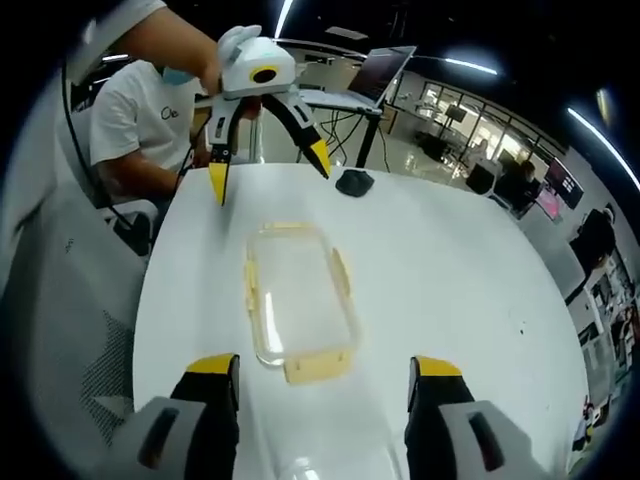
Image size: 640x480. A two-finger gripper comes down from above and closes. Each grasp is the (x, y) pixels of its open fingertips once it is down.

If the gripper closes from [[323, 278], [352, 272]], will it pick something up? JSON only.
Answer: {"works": true}

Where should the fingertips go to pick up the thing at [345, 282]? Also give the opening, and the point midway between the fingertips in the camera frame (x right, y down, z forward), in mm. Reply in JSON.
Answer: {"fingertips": [[327, 278], [349, 274]], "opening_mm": 30, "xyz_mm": [21, 25, 251]}

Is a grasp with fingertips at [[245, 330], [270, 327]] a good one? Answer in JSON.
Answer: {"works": false, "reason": "misses"}

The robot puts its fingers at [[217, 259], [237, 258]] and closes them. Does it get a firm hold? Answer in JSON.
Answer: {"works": false, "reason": "misses"}

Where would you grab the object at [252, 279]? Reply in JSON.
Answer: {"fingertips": [[238, 286], [268, 285]]}

